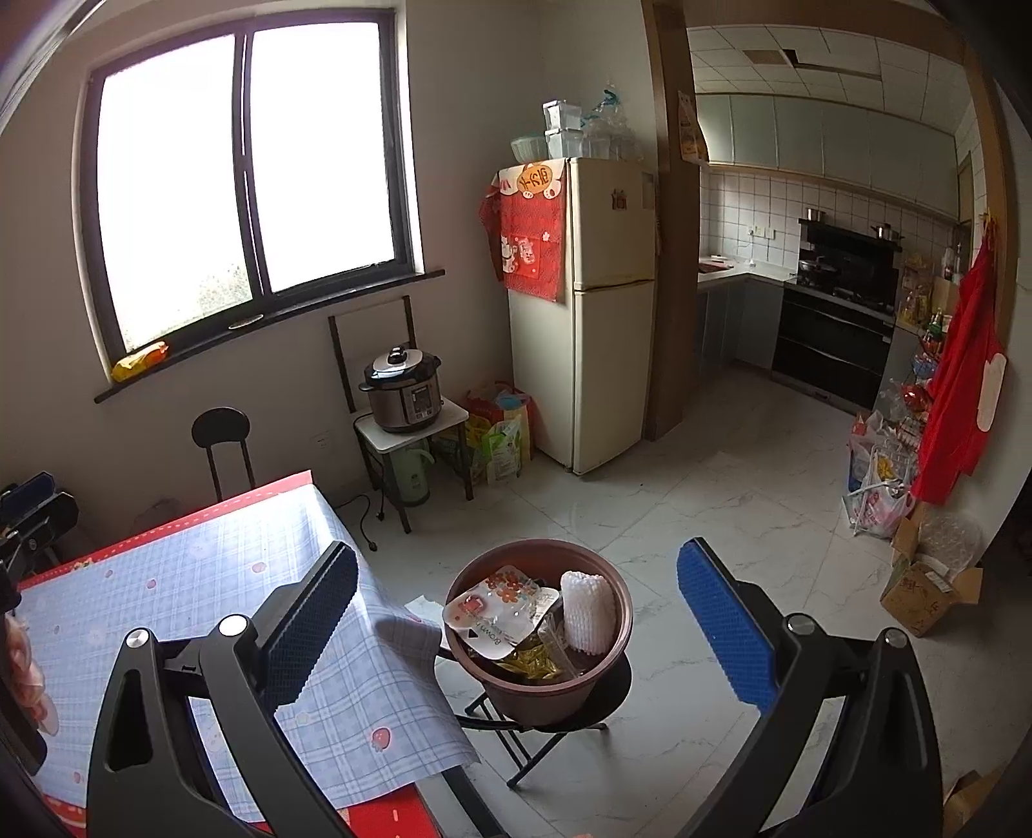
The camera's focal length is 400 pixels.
Query: I'm about to grab the pressure cooker. How wide is it?
[1] 57.7 cm
[2] 29.2 cm
Result: [2] 29.2 cm
Query: Is the fridge farther from the camera than the black chair, or is it the other way around?
[1] the black chair
[2] the fridge
Result: [2] the fridge
Query: how far away is the pressure cooker from the camera in this shot
[1] 131.8 cm
[2] 632.3 cm
[3] 1385.2 cm
[4] 288.6 cm
Result: [1] 131.8 cm
Query: What depth would a depth sensor at the camera report for the black folding stool?
[1] 54.5 cm
[2] 107.3 cm
Result: [1] 54.5 cm
